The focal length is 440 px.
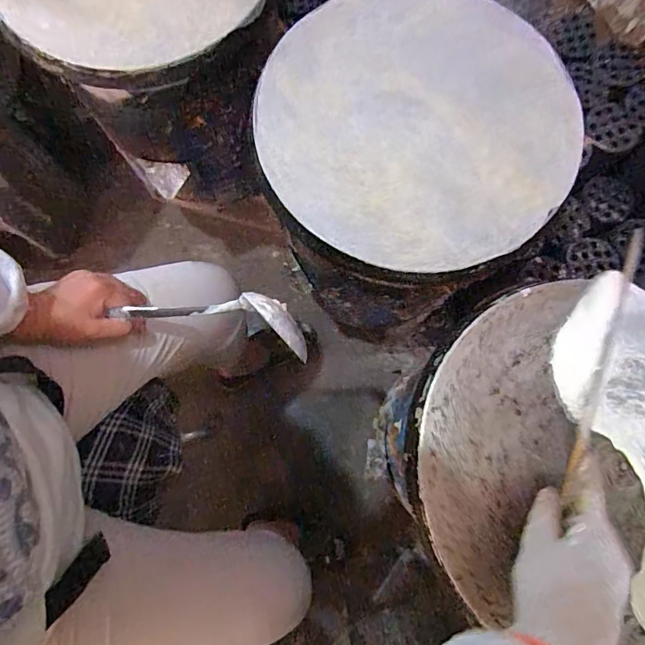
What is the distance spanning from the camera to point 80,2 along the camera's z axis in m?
0.574

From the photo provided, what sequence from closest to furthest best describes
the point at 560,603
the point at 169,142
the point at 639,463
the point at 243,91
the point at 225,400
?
the point at 560,603
the point at 639,463
the point at 243,91
the point at 169,142
the point at 225,400

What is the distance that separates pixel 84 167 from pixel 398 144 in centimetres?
84.3

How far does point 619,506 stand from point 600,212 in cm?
65.4

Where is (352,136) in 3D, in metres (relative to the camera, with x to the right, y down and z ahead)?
(0.035, -0.214, 0.501)

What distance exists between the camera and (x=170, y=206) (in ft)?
3.865

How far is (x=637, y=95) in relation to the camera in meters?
0.837

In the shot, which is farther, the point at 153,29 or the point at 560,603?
the point at 153,29

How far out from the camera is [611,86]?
0.832 metres

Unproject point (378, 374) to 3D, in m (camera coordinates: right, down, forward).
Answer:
(0.144, 0.129, 1.122)

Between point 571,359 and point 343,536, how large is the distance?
774mm

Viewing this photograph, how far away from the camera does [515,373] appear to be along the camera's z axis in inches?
17.77

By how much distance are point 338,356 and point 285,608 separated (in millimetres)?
633

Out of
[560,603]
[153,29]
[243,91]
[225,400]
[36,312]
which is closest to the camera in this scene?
[560,603]

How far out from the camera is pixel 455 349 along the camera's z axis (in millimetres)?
460

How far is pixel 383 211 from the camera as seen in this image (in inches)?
19.00

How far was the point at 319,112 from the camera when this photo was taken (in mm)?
510

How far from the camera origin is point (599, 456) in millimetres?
429

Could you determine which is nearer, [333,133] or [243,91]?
[333,133]

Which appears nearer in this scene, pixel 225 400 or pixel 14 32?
pixel 14 32

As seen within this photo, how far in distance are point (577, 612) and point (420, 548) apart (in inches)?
30.67

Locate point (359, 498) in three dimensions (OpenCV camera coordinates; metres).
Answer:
(0.089, 0.416, 1.060)

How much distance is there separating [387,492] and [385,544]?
0.375 feet
